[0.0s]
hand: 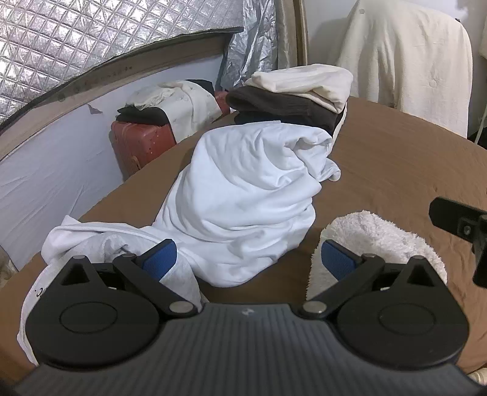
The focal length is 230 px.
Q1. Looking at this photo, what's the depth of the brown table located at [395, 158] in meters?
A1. 0.480 m

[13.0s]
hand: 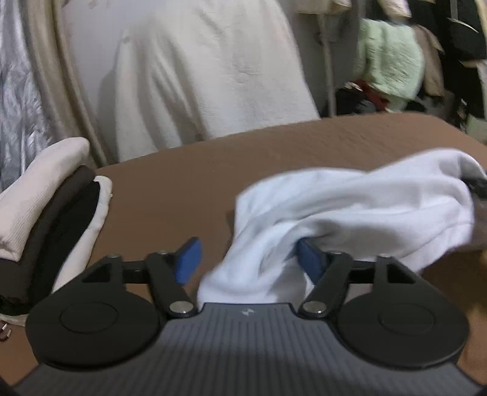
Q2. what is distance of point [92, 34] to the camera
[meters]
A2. 0.807 m

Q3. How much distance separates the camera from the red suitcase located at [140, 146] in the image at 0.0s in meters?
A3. 0.702 m

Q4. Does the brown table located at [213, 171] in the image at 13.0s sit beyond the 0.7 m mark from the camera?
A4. no

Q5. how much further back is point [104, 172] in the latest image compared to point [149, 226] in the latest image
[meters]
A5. 0.252 m

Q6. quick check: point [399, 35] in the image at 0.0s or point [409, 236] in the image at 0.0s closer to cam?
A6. point [409, 236] in the image at 0.0s

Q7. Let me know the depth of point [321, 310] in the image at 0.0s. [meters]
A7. 0.060 m

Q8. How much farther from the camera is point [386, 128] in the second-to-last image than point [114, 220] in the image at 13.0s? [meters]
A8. 0.206 m

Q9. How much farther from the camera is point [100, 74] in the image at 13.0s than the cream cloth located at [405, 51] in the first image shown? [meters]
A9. 0.199 m

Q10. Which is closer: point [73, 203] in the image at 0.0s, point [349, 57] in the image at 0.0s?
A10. point [73, 203] in the image at 0.0s

